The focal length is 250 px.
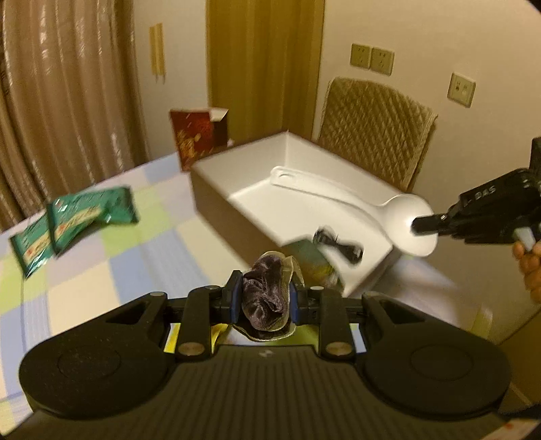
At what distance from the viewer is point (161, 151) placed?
48.91 inches

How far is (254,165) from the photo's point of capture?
529 mm

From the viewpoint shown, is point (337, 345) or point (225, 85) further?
point (225, 85)

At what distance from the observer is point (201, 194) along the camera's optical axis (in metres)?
0.419

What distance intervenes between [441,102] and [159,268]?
34.73 inches

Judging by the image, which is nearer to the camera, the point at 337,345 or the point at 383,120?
the point at 337,345

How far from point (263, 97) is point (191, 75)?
9.96 inches

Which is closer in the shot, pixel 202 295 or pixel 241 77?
pixel 202 295

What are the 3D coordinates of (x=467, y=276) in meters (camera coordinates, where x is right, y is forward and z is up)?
(0.792, 0.736, -0.240)

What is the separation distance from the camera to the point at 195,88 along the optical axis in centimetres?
69.6

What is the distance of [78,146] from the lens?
3.531 ft

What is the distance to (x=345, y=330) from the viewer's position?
0.068 m

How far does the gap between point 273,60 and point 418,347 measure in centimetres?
86.9

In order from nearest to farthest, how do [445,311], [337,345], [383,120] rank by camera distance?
[337,345], [445,311], [383,120]

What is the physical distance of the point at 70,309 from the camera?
299 mm

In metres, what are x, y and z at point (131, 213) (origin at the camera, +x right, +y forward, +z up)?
(-0.275, 0.465, 0.004)

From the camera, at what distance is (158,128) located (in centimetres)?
112.3

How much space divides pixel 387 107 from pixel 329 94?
237mm

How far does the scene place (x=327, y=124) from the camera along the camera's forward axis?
90.7 cm

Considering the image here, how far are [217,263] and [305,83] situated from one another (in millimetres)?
799

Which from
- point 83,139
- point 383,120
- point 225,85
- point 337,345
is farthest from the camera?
point 83,139

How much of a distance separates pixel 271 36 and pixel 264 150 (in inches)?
17.97

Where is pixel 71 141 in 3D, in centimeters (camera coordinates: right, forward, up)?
(-106.8, 103.8, 40.3)
